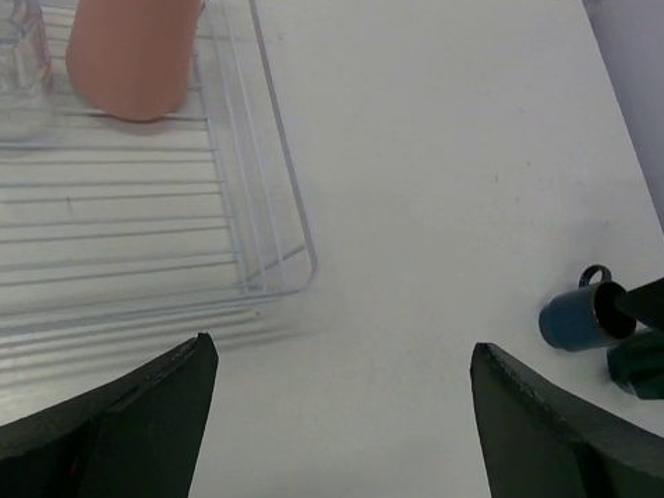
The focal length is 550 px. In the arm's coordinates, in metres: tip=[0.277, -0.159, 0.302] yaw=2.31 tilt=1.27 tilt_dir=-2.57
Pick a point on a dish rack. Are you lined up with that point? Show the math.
Dish rack: pixel (101, 221)
Where the gripper would land if lowered vertically: (161, 431)
Gap right in the image ≈ -0.066 m
Gap up in the image ≈ 0.149 m
Image right, in the arm's axes = (cos(yaw), sin(yaw)) = (cos(2.31), sin(2.31)) = (-0.674, 0.739)
Image up, in the arm's axes = (-sin(yaw), cos(yaw)) = (-0.739, -0.674)
Move = gap right * image right + gap up * image up = -0.066 * (-0.674, 0.739) + 0.149 * (-0.739, -0.674) = (-0.066, -0.149) m
New position = tip + move = (0.277, -0.159) + (-0.066, -0.149) = (0.211, -0.308) m
Length of the move = sqrt((-0.066)^2 + (-0.149)^2) = 0.163 m
Lined up (within 0.02 m)? 0.163 >= 0.02, so no
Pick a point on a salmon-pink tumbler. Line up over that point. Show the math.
Salmon-pink tumbler: pixel (129, 56)
Where the gripper would land if lowered vertically: (161, 431)
Gap right in the image ≈ -0.068 m
Gap up in the image ≈ 0.231 m
Image right, in the arm's axes = (cos(yaw), sin(yaw)) = (cos(2.31), sin(2.31)) = (-0.674, 0.739)
Image up, in the arm's axes = (-sin(yaw), cos(yaw)) = (-0.739, -0.674)
Move = gap right * image right + gap up * image up = -0.068 * (-0.674, 0.739) + 0.231 * (-0.739, -0.674) = (-0.125, -0.206) m
New position = tip + move = (0.277, -0.159) + (-0.125, -0.206) = (0.152, -0.365) m
Length of the move = sqrt((-0.125)^2 + (-0.206)^2) = 0.241 m
Lined up already (within 0.02 m)? 0.241 >= 0.02, so no
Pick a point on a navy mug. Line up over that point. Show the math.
Navy mug: pixel (583, 318)
Where the gripper would land if lowered vertically: (161, 431)
Gap right in the image ≈ 0.369 m
Gap up in the image ≈ 0.123 m
Image right, in the arm's axes = (cos(yaw), sin(yaw)) = (cos(2.31), sin(2.31)) = (-0.674, 0.739)
Image up, in the arm's axes = (-sin(yaw), cos(yaw)) = (-0.739, -0.674)
Move = gap right * image right + gap up * image up = 0.369 * (-0.674, 0.739) + 0.123 * (-0.739, -0.674) = (-0.340, 0.190) m
New position = tip + move = (0.277, -0.159) + (-0.340, 0.190) = (-0.063, 0.031) m
Length of the move = sqrt((-0.340)^2 + 0.190^2) = 0.389 m
Lined up already (within 0.02 m)? 0.389 >= 0.02, so no
